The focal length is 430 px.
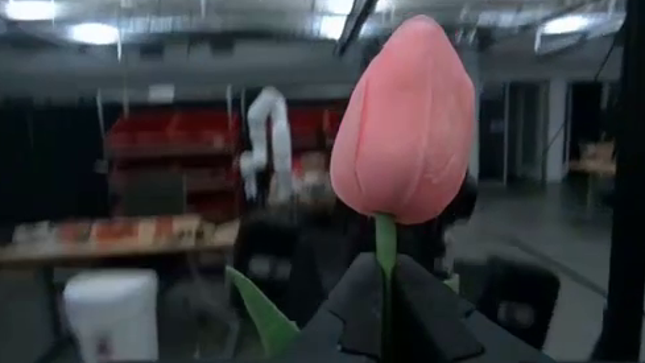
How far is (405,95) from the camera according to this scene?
0.107 meters

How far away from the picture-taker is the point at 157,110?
4.308 m

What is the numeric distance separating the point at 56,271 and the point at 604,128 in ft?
19.291

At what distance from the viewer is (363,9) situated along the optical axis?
3771 millimetres

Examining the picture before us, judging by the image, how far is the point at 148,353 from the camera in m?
2.396

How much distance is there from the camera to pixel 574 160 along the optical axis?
5.335 meters

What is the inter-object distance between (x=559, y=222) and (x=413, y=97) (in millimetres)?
5762

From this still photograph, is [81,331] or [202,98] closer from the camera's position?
[81,331]

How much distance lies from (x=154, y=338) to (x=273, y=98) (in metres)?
1.533

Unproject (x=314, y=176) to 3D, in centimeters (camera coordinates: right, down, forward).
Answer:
(-4.8, -3.3, 291.8)

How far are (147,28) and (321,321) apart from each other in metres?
5.036

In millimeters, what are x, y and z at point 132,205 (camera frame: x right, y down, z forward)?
(-1448, 186, 3364)

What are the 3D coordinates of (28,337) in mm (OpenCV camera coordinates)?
(-2029, 1079, 3023)

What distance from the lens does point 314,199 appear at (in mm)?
2502

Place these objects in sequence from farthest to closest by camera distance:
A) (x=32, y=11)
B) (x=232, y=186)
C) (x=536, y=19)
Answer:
(x=536, y=19) > (x=32, y=11) > (x=232, y=186)

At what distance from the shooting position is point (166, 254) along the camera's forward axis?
2.699 m

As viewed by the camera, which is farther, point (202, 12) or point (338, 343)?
point (202, 12)

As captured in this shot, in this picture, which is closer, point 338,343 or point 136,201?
point 338,343

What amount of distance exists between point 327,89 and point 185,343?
2892mm

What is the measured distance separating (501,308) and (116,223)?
3.090 m

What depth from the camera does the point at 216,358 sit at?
2615mm

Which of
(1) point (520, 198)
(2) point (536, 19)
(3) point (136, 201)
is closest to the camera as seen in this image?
(3) point (136, 201)

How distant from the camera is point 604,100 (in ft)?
16.769
